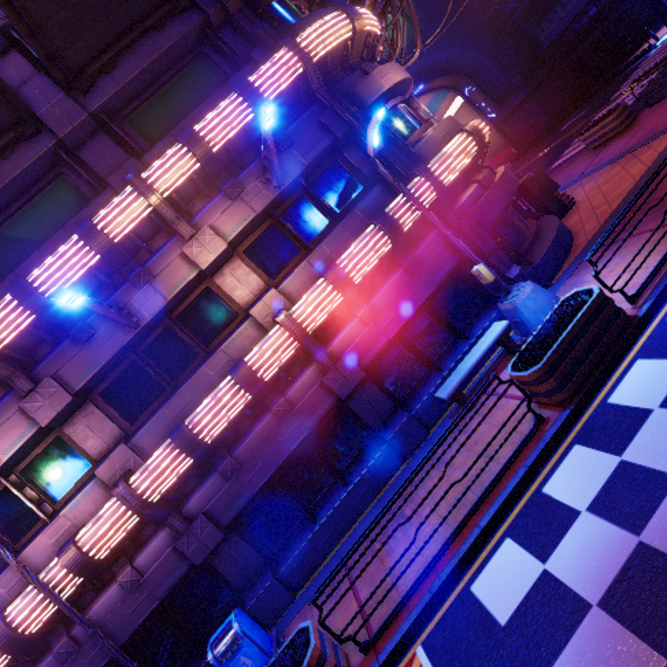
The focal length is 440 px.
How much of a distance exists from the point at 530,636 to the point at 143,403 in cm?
931

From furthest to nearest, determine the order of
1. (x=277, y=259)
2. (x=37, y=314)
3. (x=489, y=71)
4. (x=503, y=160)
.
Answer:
(x=503, y=160)
(x=489, y=71)
(x=277, y=259)
(x=37, y=314)

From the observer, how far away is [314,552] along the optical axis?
1089cm

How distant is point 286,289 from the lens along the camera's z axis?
36.4 feet

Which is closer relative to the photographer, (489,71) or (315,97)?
(315,97)

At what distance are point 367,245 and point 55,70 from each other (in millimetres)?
8406

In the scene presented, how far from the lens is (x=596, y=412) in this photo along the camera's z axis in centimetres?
728

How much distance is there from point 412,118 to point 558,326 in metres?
8.56

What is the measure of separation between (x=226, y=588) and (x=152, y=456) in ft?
13.3

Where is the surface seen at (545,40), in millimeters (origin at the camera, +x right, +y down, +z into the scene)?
(17740, -24576, 35195)

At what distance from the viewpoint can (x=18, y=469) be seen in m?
10.5

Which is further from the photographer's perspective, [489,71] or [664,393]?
[489,71]

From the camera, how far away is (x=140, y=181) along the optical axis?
32.3 ft

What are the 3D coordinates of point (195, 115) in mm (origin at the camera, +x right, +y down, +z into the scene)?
(-3565, -5628, 10937)

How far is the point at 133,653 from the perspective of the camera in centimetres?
1071

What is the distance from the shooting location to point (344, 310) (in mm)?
11428

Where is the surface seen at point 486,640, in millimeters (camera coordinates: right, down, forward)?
(1973, 3926, 5911)

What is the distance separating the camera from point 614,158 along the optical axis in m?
15.9

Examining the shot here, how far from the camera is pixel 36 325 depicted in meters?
9.85

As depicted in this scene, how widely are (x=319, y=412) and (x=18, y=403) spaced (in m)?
6.90

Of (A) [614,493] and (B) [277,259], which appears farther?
(B) [277,259]

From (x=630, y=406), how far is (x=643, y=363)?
3.03 feet

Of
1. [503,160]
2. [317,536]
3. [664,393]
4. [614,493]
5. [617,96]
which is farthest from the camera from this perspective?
[503,160]
